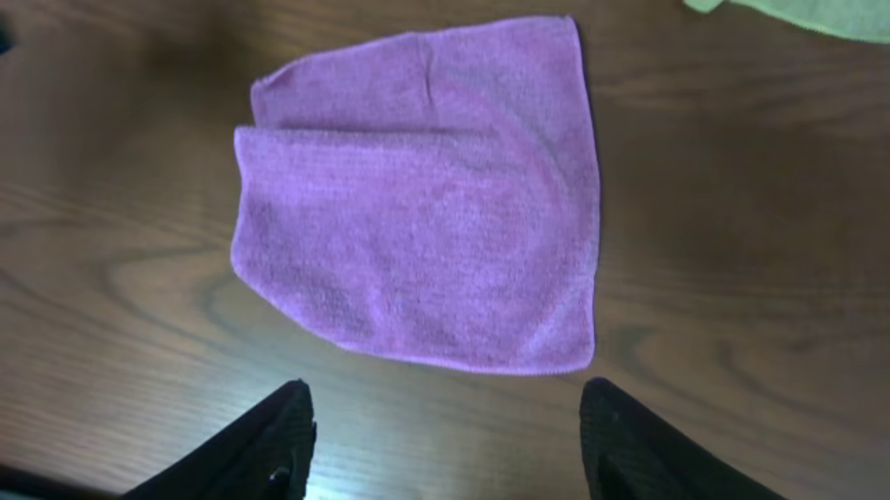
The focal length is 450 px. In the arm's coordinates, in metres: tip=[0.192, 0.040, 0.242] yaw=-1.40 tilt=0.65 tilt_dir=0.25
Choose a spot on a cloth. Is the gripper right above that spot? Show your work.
Cloth: pixel (415, 243)
Spot straight below the gripper: (462, 365)
Gap right in the picture ≈ -0.037 m
Gap up in the picture ≈ 0.095 m
Picture right, in the arm's axes = (cos(yaw), sin(yaw)) = (cos(-1.40), sin(-1.40)) = (0.170, -0.985)
Picture up, in the arm's axes = (-sin(yaw), cos(yaw)) = (0.985, 0.170)
Move = gap right * picture right + gap up * picture up = -0.037 * (0.170, -0.985) + 0.095 * (0.985, 0.170) = (0.087, 0.053) m
Goal = tip + move = (0.192, 0.040) + (0.087, 0.053) = (0.279, 0.093) m
Length of the move = sqrt(0.087^2 + 0.053^2) = 0.102 m
Lined up (within 0.02 m)? 0.102 >= 0.02, so no
